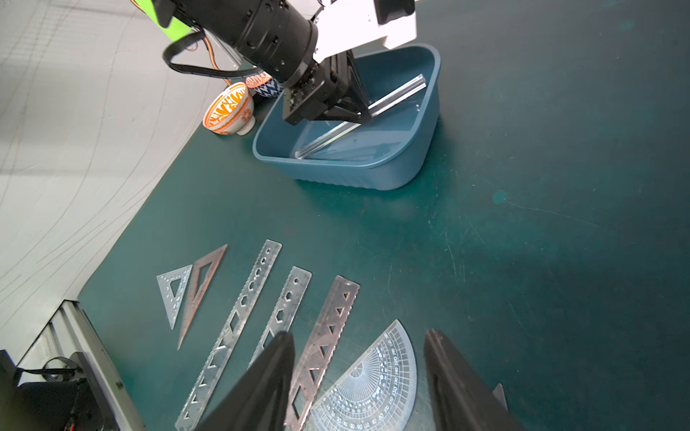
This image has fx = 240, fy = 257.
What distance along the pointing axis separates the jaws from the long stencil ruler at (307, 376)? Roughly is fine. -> 3 in
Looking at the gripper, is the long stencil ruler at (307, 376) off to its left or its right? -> Left
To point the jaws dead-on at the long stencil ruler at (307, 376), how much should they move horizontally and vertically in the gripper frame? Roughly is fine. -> 2 in left, 6 in down
